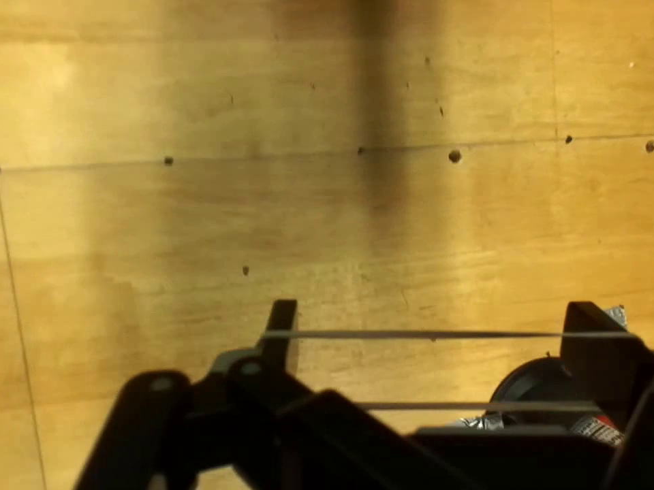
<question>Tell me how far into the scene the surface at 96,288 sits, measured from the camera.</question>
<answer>32.7 centimeters</answer>
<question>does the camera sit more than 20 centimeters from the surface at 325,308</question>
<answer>yes</answer>
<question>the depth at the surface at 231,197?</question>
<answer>33.6 centimeters</answer>
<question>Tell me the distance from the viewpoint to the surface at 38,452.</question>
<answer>32.9 centimeters</answer>
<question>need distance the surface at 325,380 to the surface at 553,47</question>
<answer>29.4 centimeters</answer>
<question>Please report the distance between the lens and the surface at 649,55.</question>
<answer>37.7 centimeters</answer>
